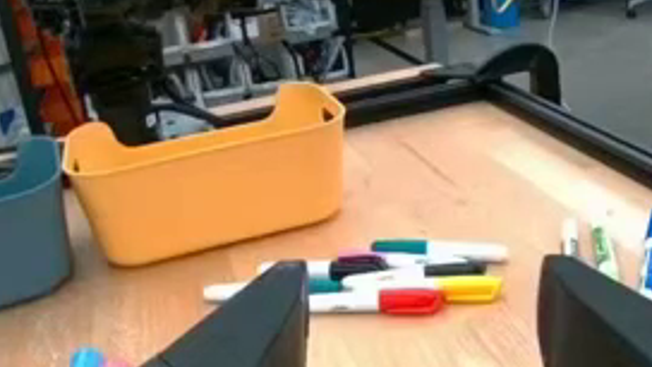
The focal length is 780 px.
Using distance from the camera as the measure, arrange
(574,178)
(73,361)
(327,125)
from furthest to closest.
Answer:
(574,178), (327,125), (73,361)

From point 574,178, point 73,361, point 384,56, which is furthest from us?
point 384,56

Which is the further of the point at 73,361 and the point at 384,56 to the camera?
the point at 384,56

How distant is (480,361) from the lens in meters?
0.397

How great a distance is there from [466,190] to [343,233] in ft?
0.360

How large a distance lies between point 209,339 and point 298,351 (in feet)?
0.060

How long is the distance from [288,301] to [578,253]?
0.426 meters

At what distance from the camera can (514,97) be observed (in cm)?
76.4

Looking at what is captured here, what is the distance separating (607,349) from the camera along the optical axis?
8.2cm

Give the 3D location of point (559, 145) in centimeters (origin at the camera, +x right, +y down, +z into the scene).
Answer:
(20.2, -3.3, 66.0)

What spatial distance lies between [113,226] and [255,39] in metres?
1.849

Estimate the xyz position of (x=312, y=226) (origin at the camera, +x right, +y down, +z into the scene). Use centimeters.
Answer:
(-0.9, 3.2, 57.6)

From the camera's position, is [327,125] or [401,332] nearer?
[401,332]

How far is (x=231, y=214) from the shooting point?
1.805ft

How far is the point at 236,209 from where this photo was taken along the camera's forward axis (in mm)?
549

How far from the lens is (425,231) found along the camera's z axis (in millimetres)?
545

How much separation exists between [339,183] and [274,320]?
0.484 metres

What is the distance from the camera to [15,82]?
8.486ft

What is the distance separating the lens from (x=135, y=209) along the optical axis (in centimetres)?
53.0

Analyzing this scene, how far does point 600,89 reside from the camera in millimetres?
3239

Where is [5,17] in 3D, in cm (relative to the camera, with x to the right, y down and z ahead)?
(-103.3, -53.6, 248.0)

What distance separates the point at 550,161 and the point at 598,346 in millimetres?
568
